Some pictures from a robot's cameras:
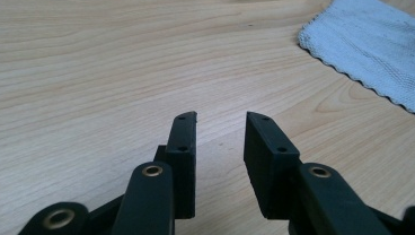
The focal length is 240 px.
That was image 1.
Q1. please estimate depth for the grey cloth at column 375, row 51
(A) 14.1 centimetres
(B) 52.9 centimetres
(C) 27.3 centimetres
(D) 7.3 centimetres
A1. C

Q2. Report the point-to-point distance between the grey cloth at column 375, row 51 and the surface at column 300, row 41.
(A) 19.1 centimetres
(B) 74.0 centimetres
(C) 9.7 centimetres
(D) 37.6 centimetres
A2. C

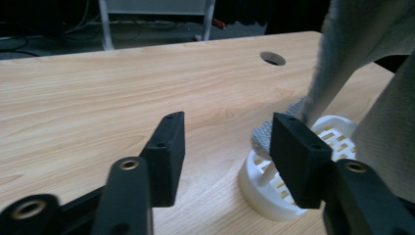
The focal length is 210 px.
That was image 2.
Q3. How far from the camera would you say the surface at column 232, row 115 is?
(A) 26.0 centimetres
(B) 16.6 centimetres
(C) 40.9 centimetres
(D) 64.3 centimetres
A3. A

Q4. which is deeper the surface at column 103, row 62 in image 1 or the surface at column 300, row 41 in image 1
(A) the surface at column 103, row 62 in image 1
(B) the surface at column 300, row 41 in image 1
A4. B

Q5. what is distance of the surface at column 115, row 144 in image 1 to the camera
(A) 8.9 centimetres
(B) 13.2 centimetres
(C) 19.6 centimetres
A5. B

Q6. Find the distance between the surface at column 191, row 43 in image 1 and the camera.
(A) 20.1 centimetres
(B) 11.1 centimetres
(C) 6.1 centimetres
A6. A

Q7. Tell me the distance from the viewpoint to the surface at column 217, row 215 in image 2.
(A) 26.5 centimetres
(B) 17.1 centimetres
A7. B

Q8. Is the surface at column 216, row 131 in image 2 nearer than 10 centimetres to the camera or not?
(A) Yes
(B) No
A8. B

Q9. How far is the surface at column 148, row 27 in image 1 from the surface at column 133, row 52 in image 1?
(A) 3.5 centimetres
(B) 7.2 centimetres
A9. A

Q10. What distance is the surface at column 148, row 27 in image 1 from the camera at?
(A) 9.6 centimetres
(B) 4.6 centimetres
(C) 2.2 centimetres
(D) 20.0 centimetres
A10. D

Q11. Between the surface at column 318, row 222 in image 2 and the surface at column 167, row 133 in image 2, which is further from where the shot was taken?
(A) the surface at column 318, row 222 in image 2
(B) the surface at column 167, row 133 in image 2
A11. A

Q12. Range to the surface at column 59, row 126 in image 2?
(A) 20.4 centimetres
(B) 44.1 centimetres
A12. A

